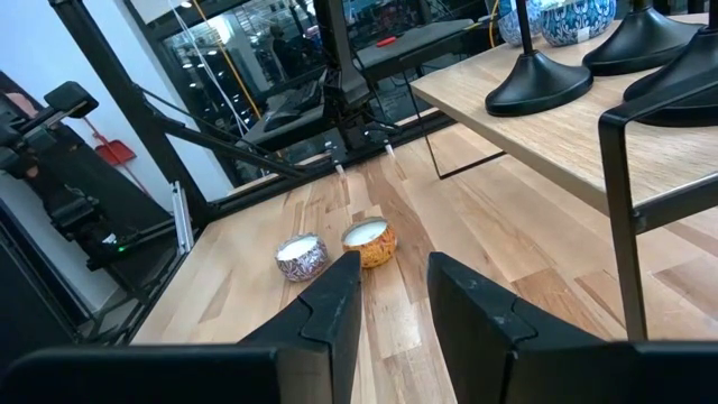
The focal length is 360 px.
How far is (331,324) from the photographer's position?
0.207 ft

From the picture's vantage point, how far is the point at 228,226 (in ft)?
2.36

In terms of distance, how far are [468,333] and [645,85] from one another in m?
0.18

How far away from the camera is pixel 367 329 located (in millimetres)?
333

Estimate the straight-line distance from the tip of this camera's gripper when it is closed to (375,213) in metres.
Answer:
0.42

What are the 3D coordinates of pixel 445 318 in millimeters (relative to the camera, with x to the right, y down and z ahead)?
(19, 28, 88)

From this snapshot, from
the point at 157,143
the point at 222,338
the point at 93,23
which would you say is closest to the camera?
the point at 222,338

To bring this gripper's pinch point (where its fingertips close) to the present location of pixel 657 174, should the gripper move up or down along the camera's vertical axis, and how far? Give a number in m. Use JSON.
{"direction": "up", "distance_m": 0.030}

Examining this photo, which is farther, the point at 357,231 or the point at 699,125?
the point at 357,231

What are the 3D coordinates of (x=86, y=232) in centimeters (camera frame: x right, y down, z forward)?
(-60.2, 6.2, 77.2)

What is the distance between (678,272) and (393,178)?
407 mm

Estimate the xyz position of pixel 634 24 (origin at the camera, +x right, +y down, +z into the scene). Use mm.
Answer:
(175, -118, 235)

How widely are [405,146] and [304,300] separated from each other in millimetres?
682

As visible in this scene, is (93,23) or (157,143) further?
(157,143)

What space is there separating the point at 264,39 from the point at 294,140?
2.80 meters

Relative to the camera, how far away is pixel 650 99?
4.46 inches

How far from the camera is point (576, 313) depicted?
0.879 feet

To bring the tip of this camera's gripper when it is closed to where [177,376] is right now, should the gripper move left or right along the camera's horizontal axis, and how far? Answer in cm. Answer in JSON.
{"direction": "left", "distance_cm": 2.9}

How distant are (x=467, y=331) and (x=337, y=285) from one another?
2.9 cm

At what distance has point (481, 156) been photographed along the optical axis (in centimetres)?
56.1

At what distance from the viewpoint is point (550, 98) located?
0.739ft

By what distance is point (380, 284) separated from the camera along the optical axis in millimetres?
384

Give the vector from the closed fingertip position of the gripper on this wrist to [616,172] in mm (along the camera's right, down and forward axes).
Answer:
(75, -29, 15)

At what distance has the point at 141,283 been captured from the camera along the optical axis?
9.015ft

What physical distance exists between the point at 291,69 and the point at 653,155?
3.77 metres

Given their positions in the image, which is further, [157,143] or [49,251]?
[49,251]

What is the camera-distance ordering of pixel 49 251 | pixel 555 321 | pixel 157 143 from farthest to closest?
pixel 49 251
pixel 157 143
pixel 555 321
